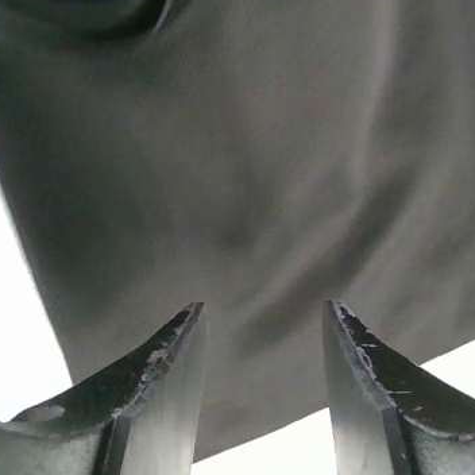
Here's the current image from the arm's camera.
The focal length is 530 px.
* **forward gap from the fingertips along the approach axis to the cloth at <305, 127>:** 59 mm
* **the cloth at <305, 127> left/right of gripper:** Right
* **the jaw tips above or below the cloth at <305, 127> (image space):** Below
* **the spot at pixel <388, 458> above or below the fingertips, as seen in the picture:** Below
